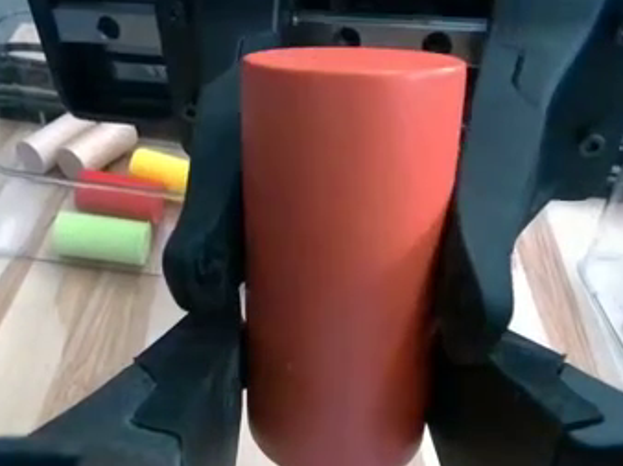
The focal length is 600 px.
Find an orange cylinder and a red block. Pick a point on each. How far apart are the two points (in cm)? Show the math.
Orange cylinder: pixel (349, 107), depth ≈ 6.9 cm
Red block: pixel (128, 199), depth ≈ 41.4 cm
Difference in the image plane ≈ 11.0 cm
Depth difference = 41.4 - 6.9 = 34.5 cm
Straight-line distance = √(difference in the image plane² + depth difference²) = √(11.0² + 34.5²) = 36.2 cm
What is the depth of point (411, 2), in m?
0.14
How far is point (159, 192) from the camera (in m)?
0.42
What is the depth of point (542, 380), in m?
0.07
